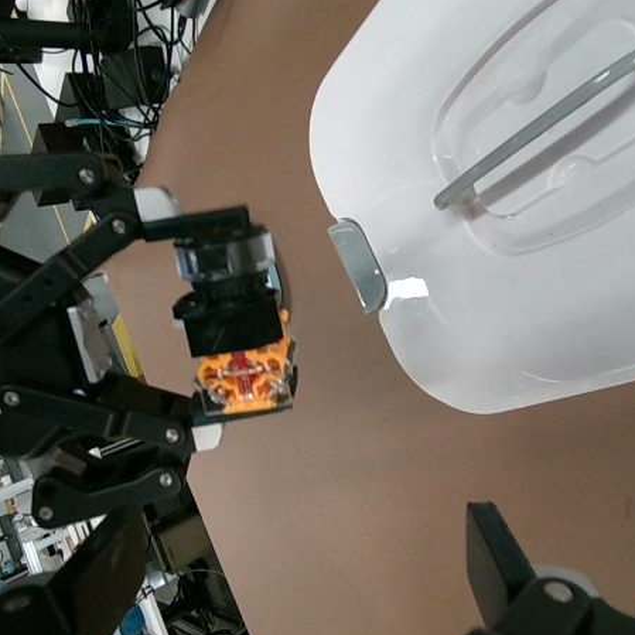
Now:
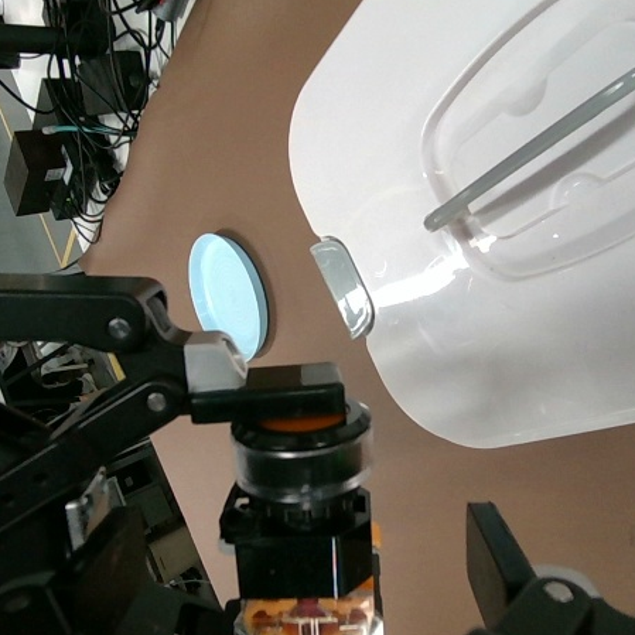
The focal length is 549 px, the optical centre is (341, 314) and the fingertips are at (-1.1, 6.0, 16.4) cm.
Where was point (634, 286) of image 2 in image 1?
[622, 257]
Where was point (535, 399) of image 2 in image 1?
[532, 363]
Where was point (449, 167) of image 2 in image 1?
[457, 152]
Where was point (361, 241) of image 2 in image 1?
[375, 221]
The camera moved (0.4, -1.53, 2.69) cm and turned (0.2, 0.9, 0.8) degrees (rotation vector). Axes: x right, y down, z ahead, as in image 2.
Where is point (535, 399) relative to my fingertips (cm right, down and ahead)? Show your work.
In image 1: (532, 363)
Lens distortion: small
Corrected for the turn = (532, 363) rotated by (-0.2, -0.9, -0.8) degrees = (523, 362)
Disparity in y = 362 − 399 = -37 px
Pixels from centre = 362 − 314 = 48 px
Depth = (focal length × move down − pixels from centre × move ahead) ÷ disparity = (549 × (-1.53) − 48 × 2.69) ÷ (-37) = (-839.97 − 129.12) ÷ (-37) = -969.09 ÷ (-37) = 26.2 cm
Right of the camera = (x − centre x) × depth ÷ focal length = (535 − 341) × 26.2 ÷ 549 = 9.3 cm
Down from the camera = (y − centre y) × depth ÷ focal length = (399 − 314) × 26.2 ÷ 549 = 4.1 cm
Offset = (right, down, depth) − fingertips = (9.3, 4.1, 26.2) − (-1.1, 6.0, 16.4) = (10.4, -1.9, 9.8) cm
Is that point where the fingertips would close? no
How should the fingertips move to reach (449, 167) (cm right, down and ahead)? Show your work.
In image 1: (457, 152)
Lens distortion: small, but the point shifts too little to triangulate reliably
Depth by eye ≈ 26.7 cm
Right of the camera = (x − centre x) × depth ÷ focal length = (449 − 341) × 26.7 ÷ 549 = 5.3 cm
Down from the camera = (y − centre y) × depth ÷ focal length = (167 − 314) × 26.7 ÷ 549 = -7.1 cm
Offset = (right, down, depth) − fingertips = (5.3, -7.1, 26.7) − (-1.1, 6.0, 16.4) = (6.4, -13.1, 10.3) cm
Is that point where the fingertips would close? no
